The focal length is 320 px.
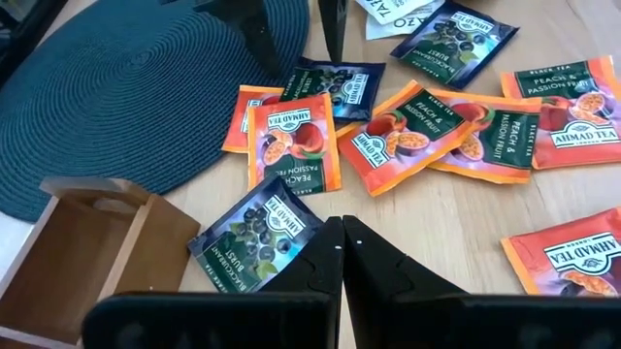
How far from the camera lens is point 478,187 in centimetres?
18.8

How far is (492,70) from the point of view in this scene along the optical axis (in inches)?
8.95

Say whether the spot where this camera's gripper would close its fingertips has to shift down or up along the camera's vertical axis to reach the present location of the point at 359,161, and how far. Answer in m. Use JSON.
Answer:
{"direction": "up", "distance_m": 0.030}

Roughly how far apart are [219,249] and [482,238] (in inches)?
6.22

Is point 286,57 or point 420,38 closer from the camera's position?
point 420,38

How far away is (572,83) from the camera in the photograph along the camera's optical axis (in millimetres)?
200

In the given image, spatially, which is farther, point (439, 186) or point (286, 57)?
point (286, 57)

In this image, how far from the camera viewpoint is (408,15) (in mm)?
271

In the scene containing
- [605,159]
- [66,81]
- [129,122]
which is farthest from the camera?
[66,81]

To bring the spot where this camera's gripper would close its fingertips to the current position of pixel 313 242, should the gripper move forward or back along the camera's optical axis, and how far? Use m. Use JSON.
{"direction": "back", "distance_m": 0.027}

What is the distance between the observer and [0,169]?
305 mm

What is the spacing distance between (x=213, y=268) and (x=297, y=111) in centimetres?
12.4

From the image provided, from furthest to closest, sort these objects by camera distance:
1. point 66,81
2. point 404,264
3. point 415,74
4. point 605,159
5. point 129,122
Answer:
point 66,81, point 129,122, point 415,74, point 605,159, point 404,264

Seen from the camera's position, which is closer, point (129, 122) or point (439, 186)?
point (439, 186)

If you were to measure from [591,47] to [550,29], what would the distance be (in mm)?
31

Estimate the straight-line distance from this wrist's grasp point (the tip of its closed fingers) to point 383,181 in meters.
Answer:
0.095

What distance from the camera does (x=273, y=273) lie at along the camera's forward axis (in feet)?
0.616

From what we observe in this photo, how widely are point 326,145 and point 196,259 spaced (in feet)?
0.380

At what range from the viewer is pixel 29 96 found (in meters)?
0.358

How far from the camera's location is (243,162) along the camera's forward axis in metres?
0.241

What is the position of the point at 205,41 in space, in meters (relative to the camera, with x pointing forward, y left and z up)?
(0.332, 0.115, 0.145)

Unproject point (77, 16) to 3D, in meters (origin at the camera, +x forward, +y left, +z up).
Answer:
(0.433, 0.329, 0.225)

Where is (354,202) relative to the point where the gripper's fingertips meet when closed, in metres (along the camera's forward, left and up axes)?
(0.093, -0.017, 0.003)

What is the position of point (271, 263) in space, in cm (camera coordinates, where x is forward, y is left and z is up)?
(19.1, 2.6, -5.2)

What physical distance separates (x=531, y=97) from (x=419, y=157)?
87 millimetres

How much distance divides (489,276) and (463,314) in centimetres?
15.1

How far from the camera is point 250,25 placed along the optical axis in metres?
0.245
